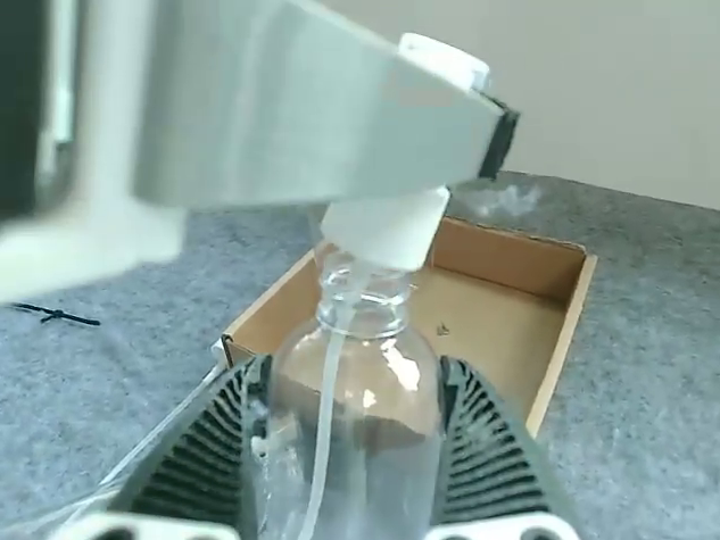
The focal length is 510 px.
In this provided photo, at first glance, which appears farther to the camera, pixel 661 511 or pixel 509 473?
pixel 661 511

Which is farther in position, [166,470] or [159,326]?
[159,326]

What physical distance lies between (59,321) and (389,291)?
0.304 meters

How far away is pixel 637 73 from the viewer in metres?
0.378

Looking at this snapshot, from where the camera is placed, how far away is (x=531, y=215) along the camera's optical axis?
0.409 metres

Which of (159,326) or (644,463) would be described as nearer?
(644,463)

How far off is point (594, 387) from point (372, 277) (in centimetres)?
21.7

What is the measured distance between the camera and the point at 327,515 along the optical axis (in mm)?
114

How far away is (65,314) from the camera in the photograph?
1.100 feet

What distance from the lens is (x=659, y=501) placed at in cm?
22.0

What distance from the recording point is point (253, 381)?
11.2 centimetres

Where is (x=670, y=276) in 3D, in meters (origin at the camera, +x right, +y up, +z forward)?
(0.209, -0.005, 0.341)

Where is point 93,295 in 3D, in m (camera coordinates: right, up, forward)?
(-0.180, -0.017, 0.354)

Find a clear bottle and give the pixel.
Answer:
(350, 413)

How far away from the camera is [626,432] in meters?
0.249

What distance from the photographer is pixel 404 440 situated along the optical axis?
0.354ft

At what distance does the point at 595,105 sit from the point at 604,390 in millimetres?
244

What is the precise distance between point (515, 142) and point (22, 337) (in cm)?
40.1
